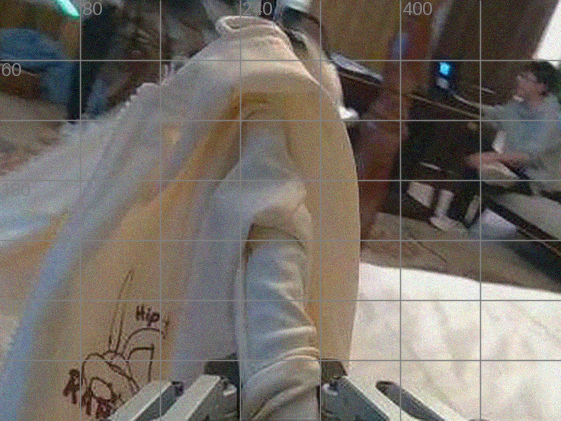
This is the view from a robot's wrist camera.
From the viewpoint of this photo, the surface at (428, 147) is 13 ft away.
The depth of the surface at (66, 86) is 13 ft.
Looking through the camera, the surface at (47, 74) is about 13 ft away.
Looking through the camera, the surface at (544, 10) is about 16 ft away.
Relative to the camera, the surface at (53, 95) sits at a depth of 13 ft.
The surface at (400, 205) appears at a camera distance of 13 ft.
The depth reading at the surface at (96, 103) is 12 ft.
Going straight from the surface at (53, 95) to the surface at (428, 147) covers 9 ft.
